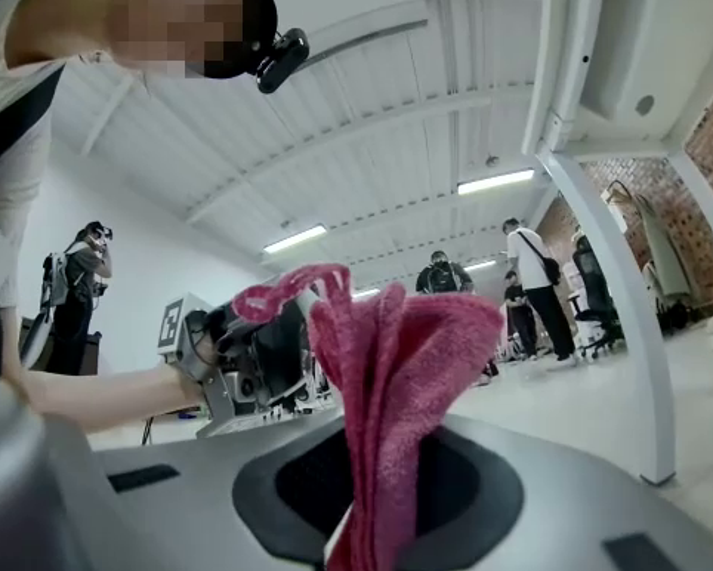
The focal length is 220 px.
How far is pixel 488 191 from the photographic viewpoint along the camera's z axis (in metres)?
3.300

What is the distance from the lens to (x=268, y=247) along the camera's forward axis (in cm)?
375.4

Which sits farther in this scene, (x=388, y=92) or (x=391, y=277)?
(x=391, y=277)

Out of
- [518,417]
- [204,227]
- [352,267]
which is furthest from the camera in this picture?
[352,267]

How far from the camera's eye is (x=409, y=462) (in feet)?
0.242

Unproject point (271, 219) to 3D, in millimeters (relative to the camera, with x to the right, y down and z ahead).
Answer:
(-1465, -1129, 3686)

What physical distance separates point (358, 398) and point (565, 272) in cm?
412.7

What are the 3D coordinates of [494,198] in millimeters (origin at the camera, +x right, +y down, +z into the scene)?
(2533, -1651, 3553)

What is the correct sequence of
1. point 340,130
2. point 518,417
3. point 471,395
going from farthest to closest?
point 340,130
point 471,395
point 518,417

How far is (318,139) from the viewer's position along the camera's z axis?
239.9 cm

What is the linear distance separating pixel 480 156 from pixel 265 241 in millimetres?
3989

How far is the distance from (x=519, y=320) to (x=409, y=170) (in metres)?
2.979

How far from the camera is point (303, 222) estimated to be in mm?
3903

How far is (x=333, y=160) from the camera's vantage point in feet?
9.112

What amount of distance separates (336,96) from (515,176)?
2.558 m

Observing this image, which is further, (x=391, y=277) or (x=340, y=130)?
(x=391, y=277)

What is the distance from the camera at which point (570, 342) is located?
4.794 ft

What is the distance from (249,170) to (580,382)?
400.9cm

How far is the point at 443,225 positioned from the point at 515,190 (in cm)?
156.8

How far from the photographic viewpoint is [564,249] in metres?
2.840

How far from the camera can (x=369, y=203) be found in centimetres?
360.8

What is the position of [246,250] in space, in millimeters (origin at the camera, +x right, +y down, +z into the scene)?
(-2253, -716, 4356)

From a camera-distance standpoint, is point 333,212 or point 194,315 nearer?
point 194,315
